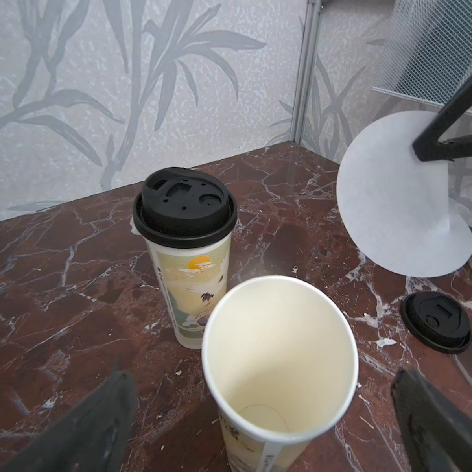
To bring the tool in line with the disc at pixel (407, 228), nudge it right.
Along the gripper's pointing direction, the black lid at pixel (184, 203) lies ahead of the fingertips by 0.144 metres.
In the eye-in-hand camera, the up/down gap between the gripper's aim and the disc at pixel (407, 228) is 0.005 metres up.
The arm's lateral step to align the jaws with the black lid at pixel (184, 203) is 0.065 metres to the left.
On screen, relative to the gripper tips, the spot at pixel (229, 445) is lower.
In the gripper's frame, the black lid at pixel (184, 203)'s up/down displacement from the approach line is 0.011 metres up.
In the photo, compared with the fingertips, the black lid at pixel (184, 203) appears higher.
